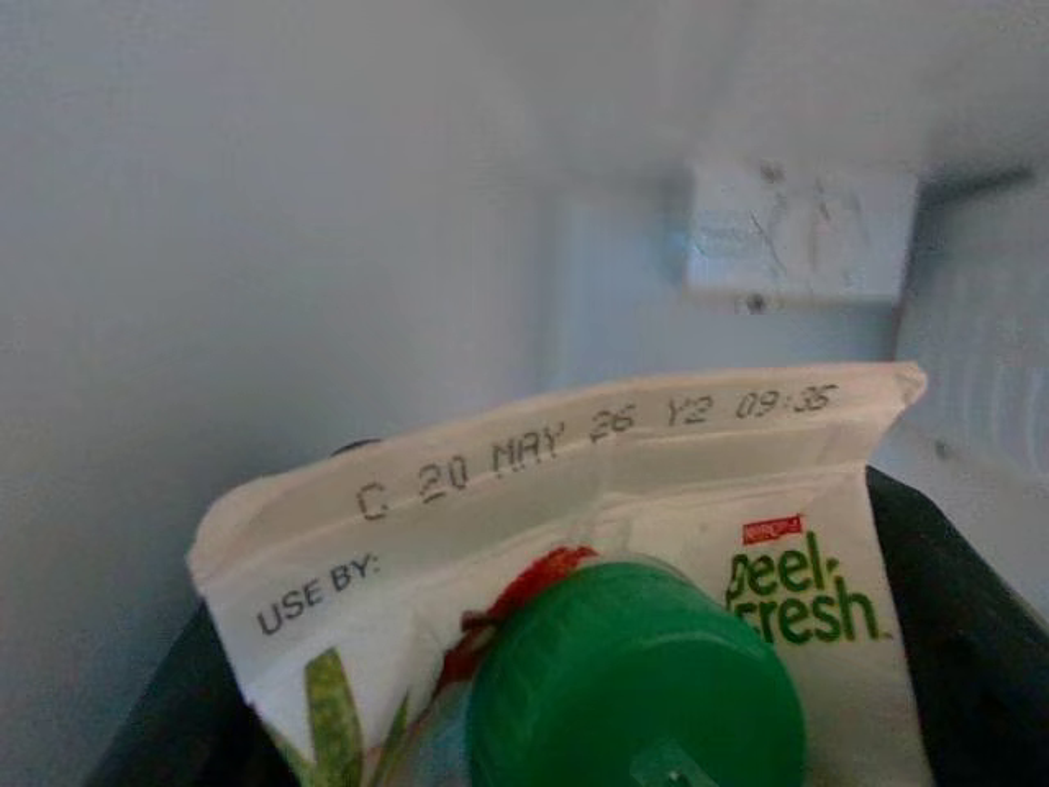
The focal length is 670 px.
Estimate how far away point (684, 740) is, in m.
0.061
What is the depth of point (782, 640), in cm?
6.8
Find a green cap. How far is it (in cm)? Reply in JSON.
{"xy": [620, 681], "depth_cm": 5.7}
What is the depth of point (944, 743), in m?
0.064
